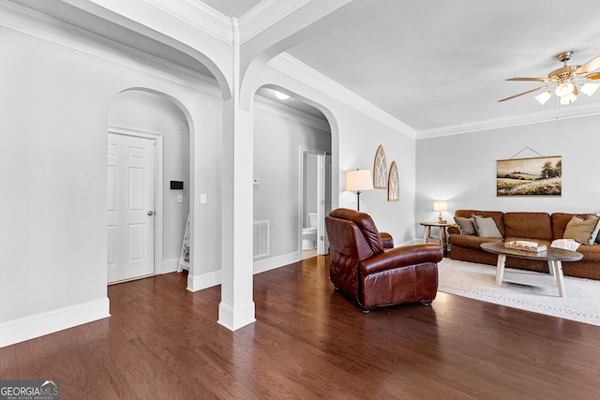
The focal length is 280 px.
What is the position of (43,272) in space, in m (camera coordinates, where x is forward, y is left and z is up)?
(2.26, 2.08, -0.58)

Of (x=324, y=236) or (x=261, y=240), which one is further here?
(x=324, y=236)

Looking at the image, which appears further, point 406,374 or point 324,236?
point 324,236

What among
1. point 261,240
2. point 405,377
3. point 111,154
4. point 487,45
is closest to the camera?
point 405,377

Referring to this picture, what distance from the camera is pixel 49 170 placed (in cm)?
229

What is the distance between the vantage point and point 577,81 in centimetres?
373

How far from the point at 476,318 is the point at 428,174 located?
4225mm

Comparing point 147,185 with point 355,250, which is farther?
point 147,185

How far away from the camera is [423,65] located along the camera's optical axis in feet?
10.6

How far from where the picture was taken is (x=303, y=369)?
5.90 feet

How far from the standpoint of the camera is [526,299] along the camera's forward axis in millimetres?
2994

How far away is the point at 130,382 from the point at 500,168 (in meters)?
6.41

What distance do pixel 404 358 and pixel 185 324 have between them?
1.78m

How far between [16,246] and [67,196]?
1.64 ft

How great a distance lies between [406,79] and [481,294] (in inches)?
109

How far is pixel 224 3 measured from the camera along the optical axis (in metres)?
2.14

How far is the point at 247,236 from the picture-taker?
2512mm

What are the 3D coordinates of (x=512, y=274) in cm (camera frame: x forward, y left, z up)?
(376, -286, -100)

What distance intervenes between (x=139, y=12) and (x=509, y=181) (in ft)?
20.3

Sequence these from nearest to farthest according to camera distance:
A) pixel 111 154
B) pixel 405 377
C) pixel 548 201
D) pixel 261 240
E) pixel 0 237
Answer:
1. pixel 405 377
2. pixel 0 237
3. pixel 111 154
4. pixel 261 240
5. pixel 548 201

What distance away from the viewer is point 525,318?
8.39 ft

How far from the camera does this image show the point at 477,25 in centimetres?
247

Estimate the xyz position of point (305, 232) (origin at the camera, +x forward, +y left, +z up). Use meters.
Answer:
(5.74, -0.11, -0.67)
